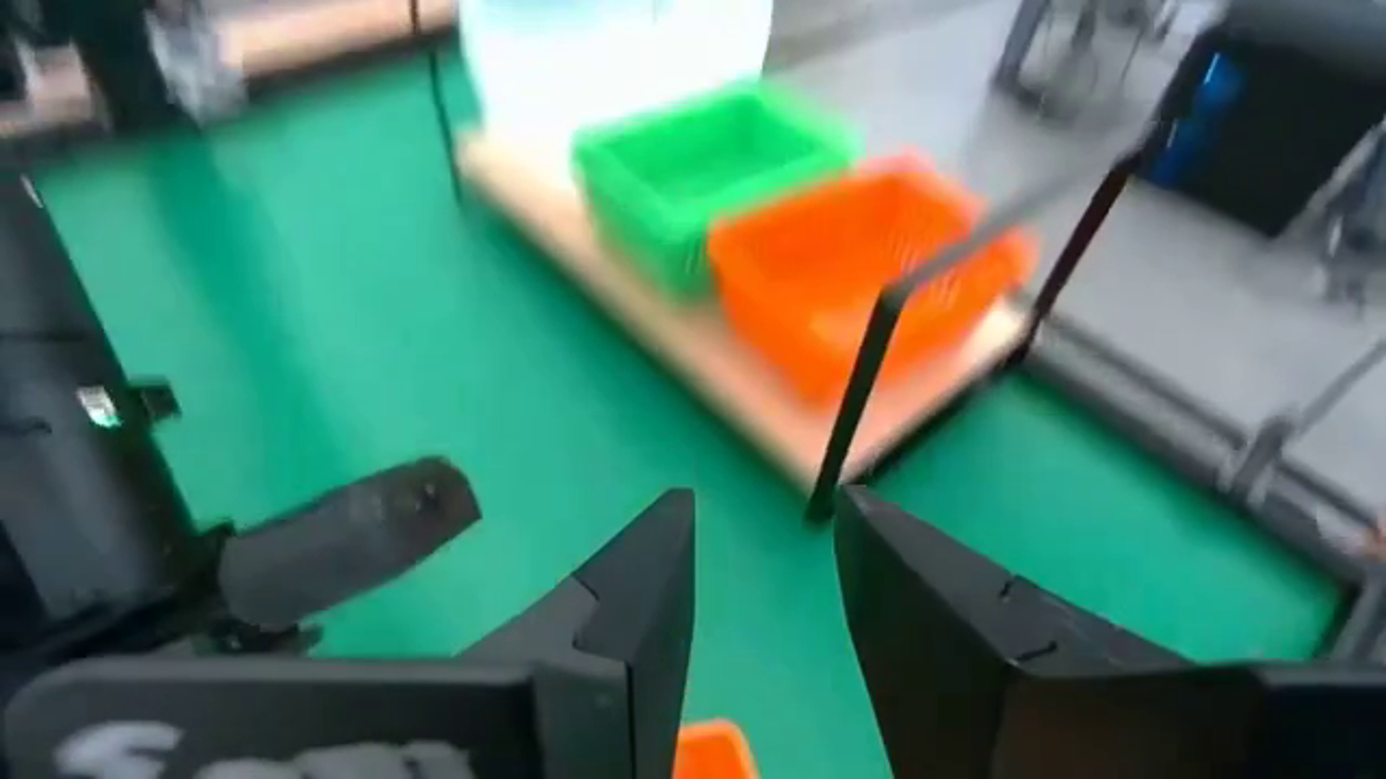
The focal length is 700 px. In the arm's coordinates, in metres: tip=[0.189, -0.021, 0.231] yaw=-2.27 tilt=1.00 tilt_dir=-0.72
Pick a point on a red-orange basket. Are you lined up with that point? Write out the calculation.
Red-orange basket: pixel (811, 252)
Spot straight below the gripper: (694, 769)
Gap right in the image ≈ 0.068 m
Gap up in the image ≈ 0.281 m
Image right, in the arm's axes = (cos(yaw), sin(yaw)) = (cos(-2.27), sin(-2.27)) = (-0.644, -0.765)
Image up, in the arm's axes = (-sin(yaw), cos(yaw)) = (0.765, -0.644)
Move = gap right · image right + gap up · image up = 0.068 · (-0.644, -0.765) + 0.281 · (0.765, -0.644) = (0.171, -0.233) m
Target = tip + move = (0.189, -0.021) + (0.171, -0.233) = (0.360, -0.254) m
Distance to move = √(0.171² + (-0.233)²) = 0.289 m
Lined up (within 0.02 m)? 0.289 ≥ 0.02, so no
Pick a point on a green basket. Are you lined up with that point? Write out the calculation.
Green basket: pixel (696, 161)
Spot straight below the gripper: (694, 769)
Gap right in the image ≈ -0.004 m
Gap up in the image ≈ 0.367 m
Image right, in the arm's axes = (cos(yaw), sin(yaw)) = (cos(-2.27), sin(-2.27)) = (-0.644, -0.765)
Image up, in the arm's axes = (-sin(yaw), cos(yaw)) = (0.765, -0.644)
Move = gap right · image right + gap up · image up = -0.004 · (-0.644, -0.765) + 0.367 · (0.765, -0.644) = (0.283, -0.233) m
Target = tip + move = (0.189, -0.021) + (0.283, -0.233) = (0.472, -0.254) m
Distance to move = √(0.283² + (-0.233)²) = 0.367 m
Lined up (within 0.02 m)? 0.367 ≥ 0.02, so no
